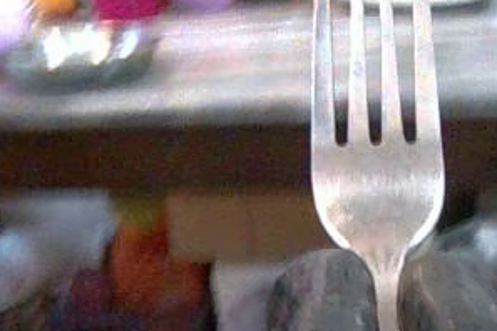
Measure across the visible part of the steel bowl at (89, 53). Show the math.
True size ≈ 14.1 cm
Opposite edges: (6, 59), (153, 50)
Size in pixels = √((153 − 6)² + (59 − 50)²) = 147 px
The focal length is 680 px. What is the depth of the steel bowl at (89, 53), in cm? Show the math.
Distance from the camera = focal length × true size / size in pixels = 680 × 14.1 / 147 = 65.2 cm
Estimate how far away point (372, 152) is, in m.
0.119
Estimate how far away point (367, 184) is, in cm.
11.8
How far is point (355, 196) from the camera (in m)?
0.117
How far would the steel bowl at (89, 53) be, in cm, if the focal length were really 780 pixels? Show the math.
Distance from the camera = focal length × true size / size in pixels = 780 × 14.1 / 147 = 74.8 cm
